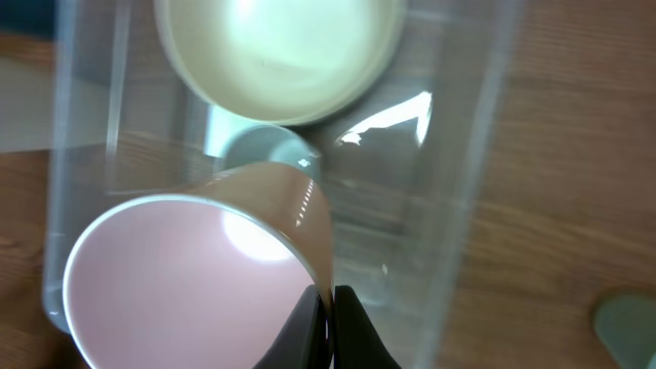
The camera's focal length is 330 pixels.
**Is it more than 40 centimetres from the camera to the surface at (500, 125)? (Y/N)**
N

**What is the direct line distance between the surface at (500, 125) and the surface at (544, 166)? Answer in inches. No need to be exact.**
2 inches

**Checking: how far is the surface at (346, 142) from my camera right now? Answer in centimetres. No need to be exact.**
33 centimetres

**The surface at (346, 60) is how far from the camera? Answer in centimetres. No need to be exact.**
28 centimetres

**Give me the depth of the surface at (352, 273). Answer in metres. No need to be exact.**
0.34 metres

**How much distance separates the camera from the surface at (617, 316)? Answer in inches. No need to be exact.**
11 inches

